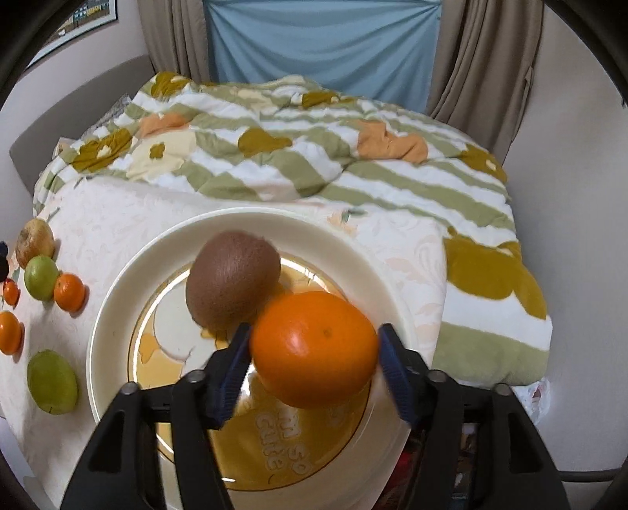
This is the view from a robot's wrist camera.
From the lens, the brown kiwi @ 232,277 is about 11.9cm away.
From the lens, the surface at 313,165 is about 48.9cm away.
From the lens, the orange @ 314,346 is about 8.8cm away.
